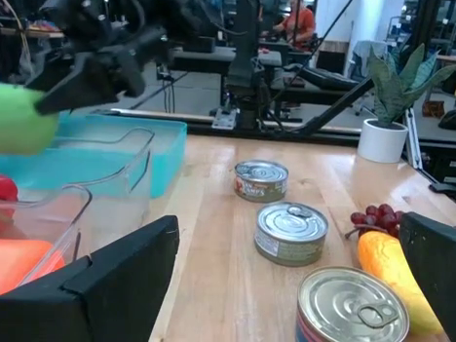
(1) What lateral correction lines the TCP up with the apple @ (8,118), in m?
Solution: 0.257 m left.
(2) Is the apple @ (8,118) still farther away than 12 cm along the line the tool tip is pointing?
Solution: Yep.
